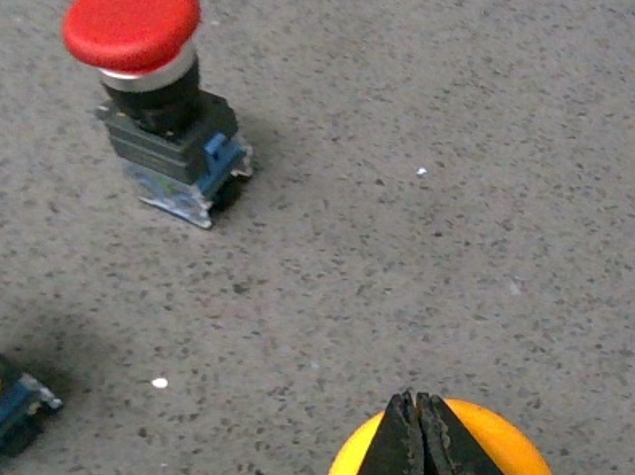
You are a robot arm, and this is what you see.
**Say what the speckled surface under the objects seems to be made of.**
Concrete or speckled stone

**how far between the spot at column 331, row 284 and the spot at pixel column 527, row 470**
12.1 cm.

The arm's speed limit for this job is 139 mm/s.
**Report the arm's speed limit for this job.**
The arm's speed limit is 139 mm/s.

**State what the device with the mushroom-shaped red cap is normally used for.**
Stopping a machine in an emergency

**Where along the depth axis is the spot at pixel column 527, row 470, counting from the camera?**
9.8 cm.

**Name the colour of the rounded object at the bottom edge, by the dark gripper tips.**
It is yellow-orange.

